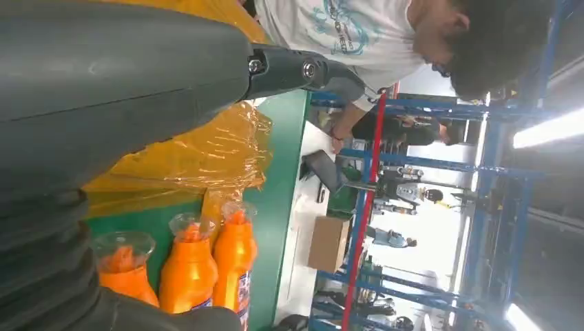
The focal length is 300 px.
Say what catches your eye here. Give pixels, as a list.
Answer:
- person [359,35]

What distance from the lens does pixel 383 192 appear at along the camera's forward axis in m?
3.411

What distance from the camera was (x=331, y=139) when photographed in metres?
1.254
